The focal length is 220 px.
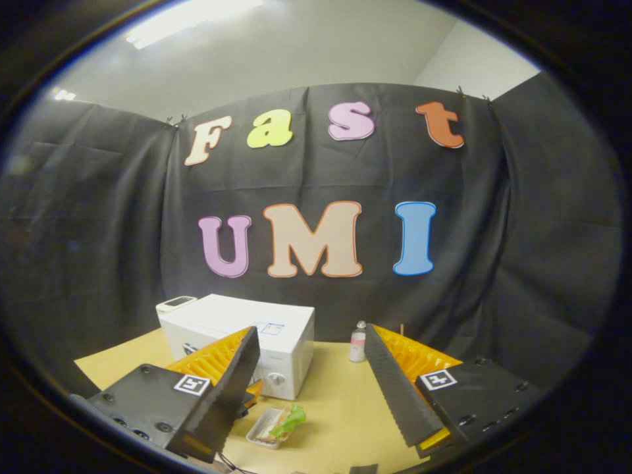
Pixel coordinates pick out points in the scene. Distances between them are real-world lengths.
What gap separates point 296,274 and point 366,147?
0.62m

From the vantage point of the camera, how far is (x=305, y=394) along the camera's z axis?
17.45 inches

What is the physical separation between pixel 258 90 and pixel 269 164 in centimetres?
56.7

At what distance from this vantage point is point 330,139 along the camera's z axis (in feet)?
2.49

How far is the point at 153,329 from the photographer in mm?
805

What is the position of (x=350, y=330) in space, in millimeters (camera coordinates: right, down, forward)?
(142, 424, 766)

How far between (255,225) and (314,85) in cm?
83.4

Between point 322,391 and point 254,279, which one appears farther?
point 254,279

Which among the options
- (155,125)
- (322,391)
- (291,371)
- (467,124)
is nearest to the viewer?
(291,371)

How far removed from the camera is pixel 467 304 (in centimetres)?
70.0

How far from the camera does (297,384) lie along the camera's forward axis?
43.4 cm

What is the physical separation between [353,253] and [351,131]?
0.54 meters

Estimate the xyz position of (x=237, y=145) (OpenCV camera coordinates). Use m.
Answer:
(-0.358, -0.484, 0.849)

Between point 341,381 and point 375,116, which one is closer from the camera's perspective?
point 341,381

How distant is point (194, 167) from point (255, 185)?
413 millimetres

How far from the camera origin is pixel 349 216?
74.5 centimetres

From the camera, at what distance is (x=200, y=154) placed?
2.948ft

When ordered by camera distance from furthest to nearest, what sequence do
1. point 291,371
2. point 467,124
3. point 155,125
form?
point 155,125 → point 467,124 → point 291,371

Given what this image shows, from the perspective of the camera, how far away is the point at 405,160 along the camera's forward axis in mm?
696

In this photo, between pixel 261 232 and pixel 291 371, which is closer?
pixel 291 371

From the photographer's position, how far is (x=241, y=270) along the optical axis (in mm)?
843

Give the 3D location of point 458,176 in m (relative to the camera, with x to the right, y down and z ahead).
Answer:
(0.555, -0.267, 0.659)

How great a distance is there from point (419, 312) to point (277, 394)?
0.61 meters
